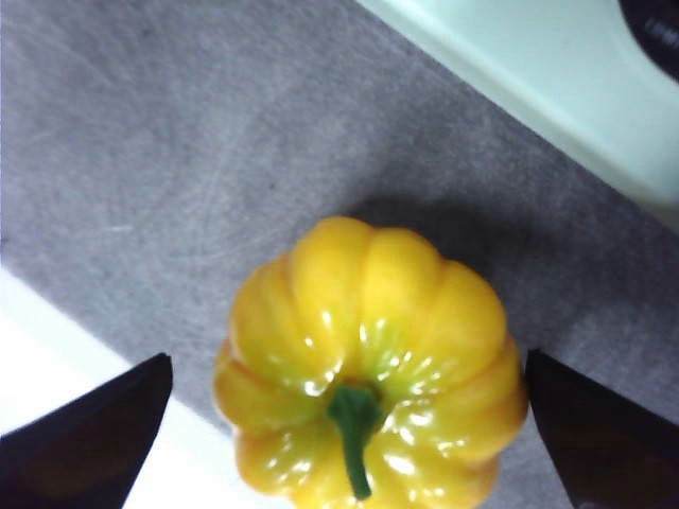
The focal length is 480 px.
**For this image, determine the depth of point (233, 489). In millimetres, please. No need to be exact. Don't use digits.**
one hundred eighty-five millimetres

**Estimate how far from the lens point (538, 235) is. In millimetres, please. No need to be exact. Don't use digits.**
one hundred forty-seven millimetres

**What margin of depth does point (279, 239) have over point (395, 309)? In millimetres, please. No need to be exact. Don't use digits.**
sixty millimetres

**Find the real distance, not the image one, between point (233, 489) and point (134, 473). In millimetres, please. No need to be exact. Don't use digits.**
eighty-nine millimetres

